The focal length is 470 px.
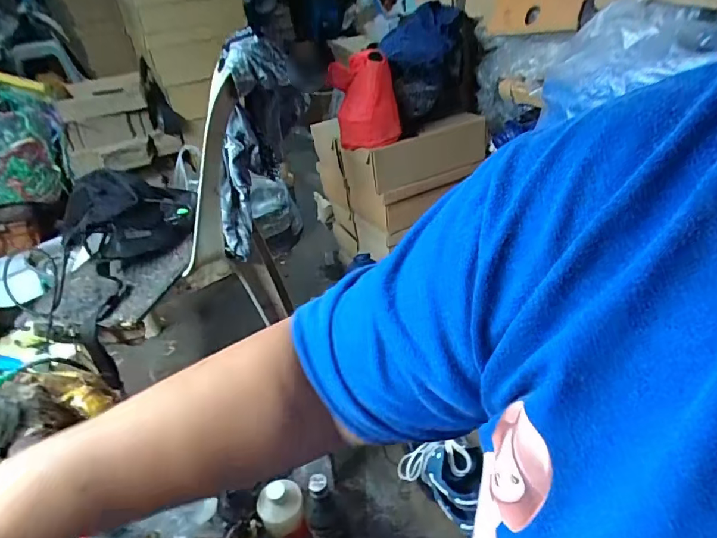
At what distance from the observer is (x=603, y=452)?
157 millimetres

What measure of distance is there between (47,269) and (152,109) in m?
0.630

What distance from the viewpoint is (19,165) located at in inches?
57.30

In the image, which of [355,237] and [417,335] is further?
[355,237]

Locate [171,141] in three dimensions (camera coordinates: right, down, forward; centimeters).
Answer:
(-65.5, -44.8, 165.4)

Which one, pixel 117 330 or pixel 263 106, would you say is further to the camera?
pixel 263 106

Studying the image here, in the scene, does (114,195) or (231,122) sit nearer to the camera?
(231,122)

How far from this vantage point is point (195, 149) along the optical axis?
153.5cm

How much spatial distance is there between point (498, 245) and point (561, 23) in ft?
2.934

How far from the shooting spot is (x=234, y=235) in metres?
0.972

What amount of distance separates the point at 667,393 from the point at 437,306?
93 mm

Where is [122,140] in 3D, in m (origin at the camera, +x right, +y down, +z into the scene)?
(-0.800, -0.438, 1.601)

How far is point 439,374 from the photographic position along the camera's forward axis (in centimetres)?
22.4

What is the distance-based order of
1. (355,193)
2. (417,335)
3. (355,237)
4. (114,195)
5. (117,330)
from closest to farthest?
(417,335) → (117,330) → (114,195) → (355,193) → (355,237)

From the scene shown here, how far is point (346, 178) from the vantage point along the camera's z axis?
1.146m

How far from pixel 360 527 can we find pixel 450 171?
785 mm

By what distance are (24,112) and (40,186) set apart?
229mm

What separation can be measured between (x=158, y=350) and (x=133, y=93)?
0.910m

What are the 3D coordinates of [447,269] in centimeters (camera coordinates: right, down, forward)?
(4.0, 0.0, 21.1)

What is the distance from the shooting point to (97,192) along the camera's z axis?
36.27 inches

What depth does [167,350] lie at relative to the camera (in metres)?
1.331

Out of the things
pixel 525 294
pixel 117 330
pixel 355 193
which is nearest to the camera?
pixel 525 294

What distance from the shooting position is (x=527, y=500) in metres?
0.173
